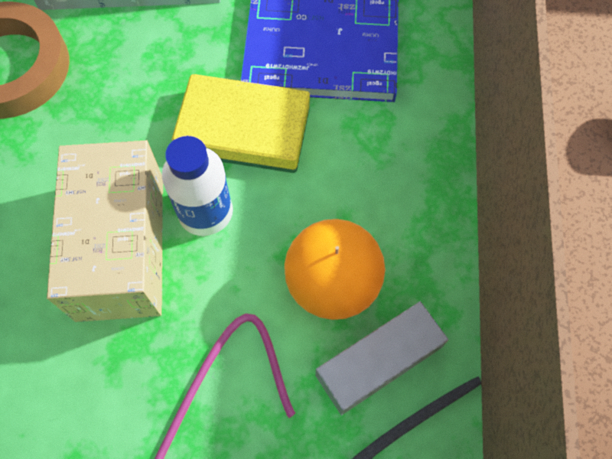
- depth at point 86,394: 0.515 metres.
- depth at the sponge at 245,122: 0.580 metres.
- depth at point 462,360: 0.526 metres.
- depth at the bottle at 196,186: 0.495 metres.
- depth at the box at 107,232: 0.496 metres.
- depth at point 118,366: 0.524 metres.
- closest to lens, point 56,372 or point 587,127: Point 56,372.
